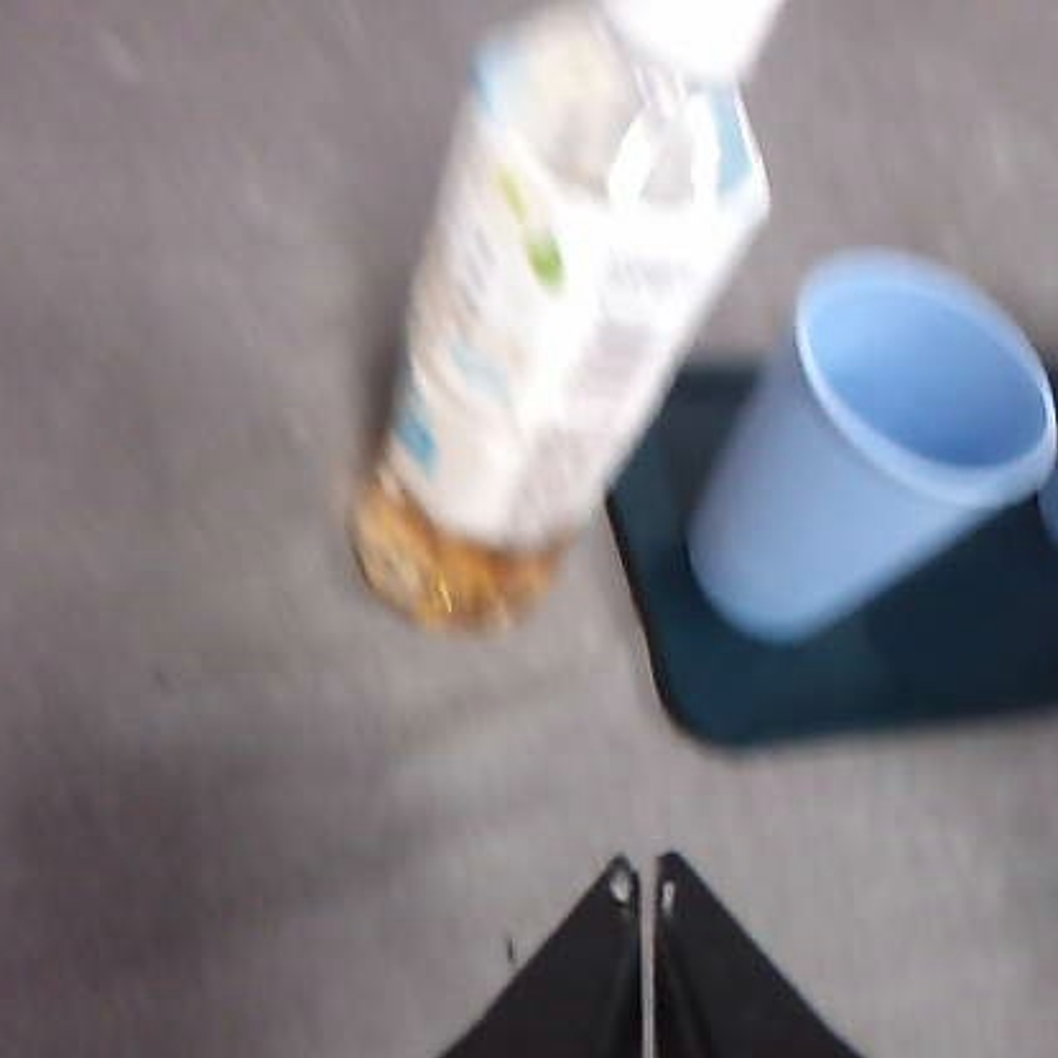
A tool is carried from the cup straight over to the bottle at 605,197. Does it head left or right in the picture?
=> left
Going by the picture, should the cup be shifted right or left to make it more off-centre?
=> right
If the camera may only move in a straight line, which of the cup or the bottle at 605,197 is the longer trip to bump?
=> the cup
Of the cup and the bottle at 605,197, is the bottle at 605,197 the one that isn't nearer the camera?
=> no
